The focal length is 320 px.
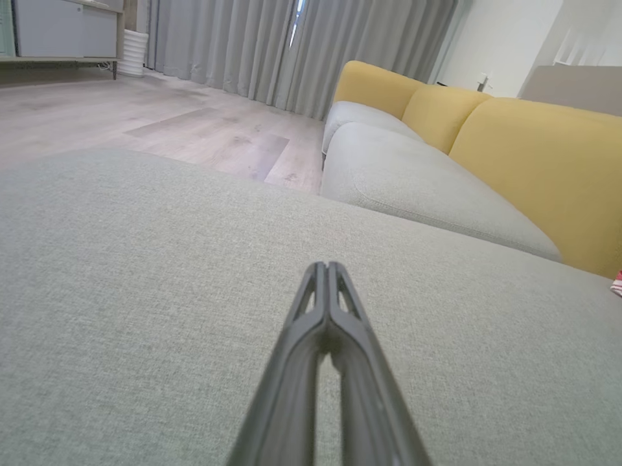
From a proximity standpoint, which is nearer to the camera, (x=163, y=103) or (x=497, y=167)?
(x=497, y=167)

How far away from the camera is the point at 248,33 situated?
3.23m

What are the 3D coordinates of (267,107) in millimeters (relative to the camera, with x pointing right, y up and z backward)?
(-442, 1272, -3280)

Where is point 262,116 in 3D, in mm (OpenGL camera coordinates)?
(-428, 1027, -2840)

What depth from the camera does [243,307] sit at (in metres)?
0.23

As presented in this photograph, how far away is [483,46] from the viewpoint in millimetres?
2216

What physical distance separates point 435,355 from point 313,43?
11.844ft

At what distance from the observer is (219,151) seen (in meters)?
1.71

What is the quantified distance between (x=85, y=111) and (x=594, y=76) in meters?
2.35

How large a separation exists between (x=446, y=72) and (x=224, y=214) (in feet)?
10.33

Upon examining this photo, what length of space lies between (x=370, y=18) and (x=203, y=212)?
139.36 inches

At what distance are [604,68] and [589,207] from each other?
33.63 inches

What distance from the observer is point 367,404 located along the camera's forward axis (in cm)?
5.8

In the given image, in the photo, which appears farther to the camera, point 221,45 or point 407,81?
point 221,45

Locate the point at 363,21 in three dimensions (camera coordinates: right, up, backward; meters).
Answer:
(0.517, 2.075, -3.125)

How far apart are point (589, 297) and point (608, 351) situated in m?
0.13

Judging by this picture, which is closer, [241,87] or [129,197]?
[129,197]

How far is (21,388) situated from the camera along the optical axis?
150mm

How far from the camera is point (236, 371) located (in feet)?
0.60

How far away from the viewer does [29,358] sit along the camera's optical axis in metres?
0.16

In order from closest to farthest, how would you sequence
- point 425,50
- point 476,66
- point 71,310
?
point 71,310 < point 476,66 < point 425,50

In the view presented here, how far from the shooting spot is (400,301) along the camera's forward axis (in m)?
0.27

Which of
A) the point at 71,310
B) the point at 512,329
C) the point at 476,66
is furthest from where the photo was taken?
the point at 476,66
